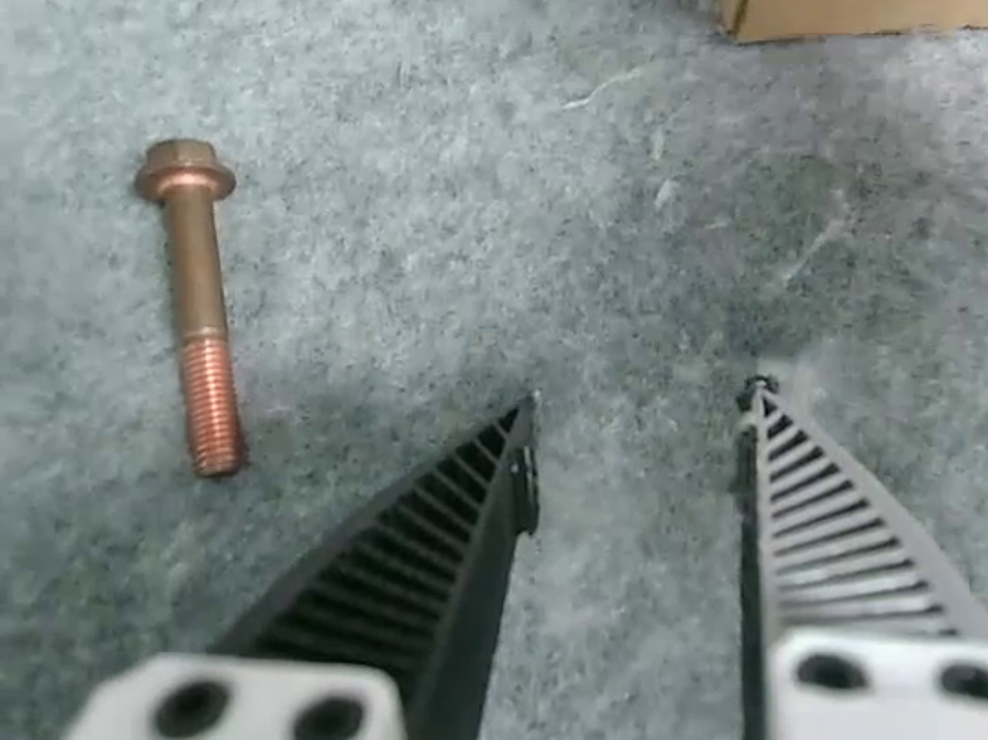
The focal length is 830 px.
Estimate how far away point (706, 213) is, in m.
0.20
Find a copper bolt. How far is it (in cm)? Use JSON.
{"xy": [180, 175], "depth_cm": 18.3}
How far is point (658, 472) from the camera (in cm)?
17.2
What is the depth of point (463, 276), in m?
0.19
